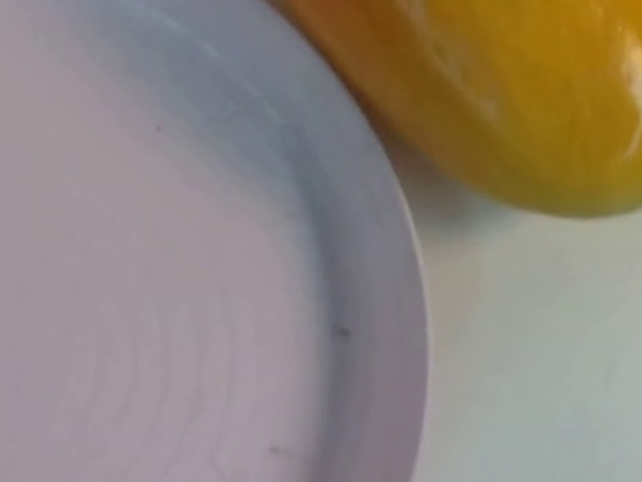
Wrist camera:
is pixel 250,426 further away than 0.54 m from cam no
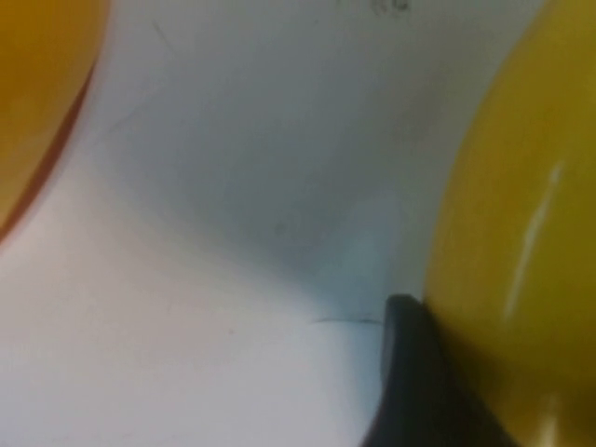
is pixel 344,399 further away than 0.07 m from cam yes
